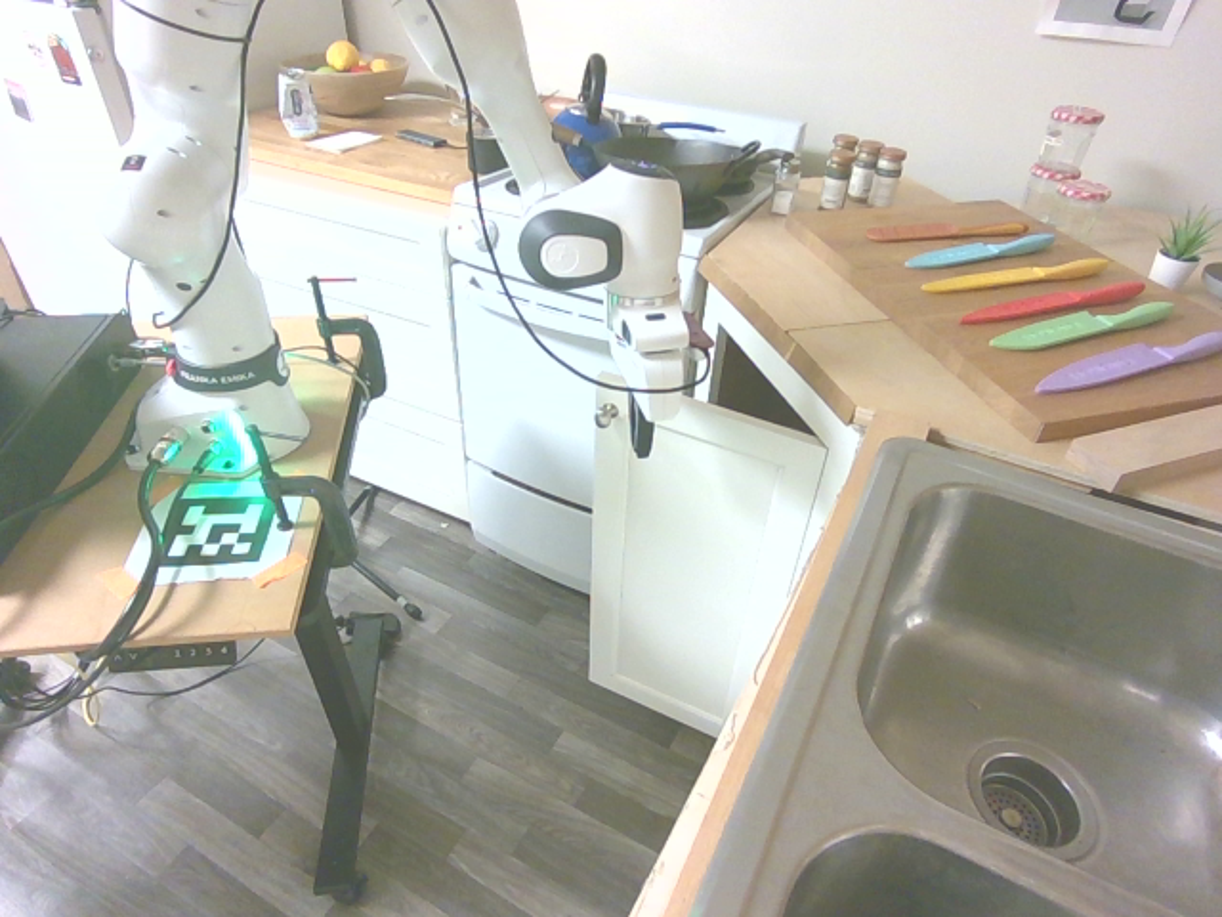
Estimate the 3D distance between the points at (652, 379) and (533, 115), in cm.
31.4
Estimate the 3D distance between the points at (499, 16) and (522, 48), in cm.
4.6
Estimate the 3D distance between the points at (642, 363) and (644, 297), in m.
0.08
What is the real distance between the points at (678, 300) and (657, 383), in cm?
10.3
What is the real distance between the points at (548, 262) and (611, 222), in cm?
7.7
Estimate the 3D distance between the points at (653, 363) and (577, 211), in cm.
17.6
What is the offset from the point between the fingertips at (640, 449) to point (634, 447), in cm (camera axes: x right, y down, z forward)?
-0.8, -0.2, -1.4
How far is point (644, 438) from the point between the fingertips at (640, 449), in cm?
2.6
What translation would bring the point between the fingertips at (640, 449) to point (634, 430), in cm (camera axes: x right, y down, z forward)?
-0.8, -2.4, -2.8
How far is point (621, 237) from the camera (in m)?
0.78
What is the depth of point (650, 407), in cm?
82.4
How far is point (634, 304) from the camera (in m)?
0.82
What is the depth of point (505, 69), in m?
0.72
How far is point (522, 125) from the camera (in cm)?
81.6
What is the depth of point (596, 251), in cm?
77.4
